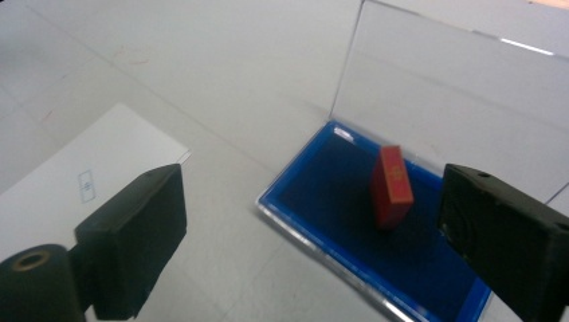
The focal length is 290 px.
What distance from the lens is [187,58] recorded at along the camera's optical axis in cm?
30.5

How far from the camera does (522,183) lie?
0.19 metres

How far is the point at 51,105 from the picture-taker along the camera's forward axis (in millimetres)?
290

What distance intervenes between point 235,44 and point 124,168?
16.6 cm

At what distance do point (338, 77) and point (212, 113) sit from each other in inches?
4.64

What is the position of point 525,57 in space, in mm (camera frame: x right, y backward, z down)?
(209, -251, -90)

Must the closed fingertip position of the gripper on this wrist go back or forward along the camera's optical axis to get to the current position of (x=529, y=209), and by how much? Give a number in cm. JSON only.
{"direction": "back", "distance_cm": 4.6}

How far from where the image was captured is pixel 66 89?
30.1 centimetres

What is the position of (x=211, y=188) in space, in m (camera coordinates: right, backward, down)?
(-0.054, -0.218, 0.021)

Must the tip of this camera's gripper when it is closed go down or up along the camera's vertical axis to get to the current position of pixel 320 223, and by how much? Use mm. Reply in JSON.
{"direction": "down", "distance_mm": 32}

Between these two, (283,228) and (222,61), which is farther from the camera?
(222,61)

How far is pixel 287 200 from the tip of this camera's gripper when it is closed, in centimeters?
7.9

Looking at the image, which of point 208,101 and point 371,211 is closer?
point 371,211

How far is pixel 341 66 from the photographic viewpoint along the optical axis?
0.27 m

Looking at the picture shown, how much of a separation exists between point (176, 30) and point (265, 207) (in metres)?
0.26

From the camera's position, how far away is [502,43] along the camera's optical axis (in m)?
0.26

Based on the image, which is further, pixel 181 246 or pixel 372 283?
pixel 181 246

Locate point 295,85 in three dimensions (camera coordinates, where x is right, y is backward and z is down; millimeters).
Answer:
(11, -265, -68)

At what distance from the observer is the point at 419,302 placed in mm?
150

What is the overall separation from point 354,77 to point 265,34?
0.12 meters

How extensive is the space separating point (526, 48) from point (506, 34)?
34mm

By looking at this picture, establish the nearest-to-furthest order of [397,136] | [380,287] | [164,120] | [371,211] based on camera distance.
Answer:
[380,287] → [371,211] → [397,136] → [164,120]

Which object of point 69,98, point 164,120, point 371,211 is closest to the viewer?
point 371,211

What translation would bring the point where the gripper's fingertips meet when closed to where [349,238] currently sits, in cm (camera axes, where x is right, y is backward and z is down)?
(3.0, -5.9, 3.9)

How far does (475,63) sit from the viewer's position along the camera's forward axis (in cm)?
25.3

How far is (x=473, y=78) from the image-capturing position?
245 millimetres

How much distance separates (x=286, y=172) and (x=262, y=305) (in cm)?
8.3
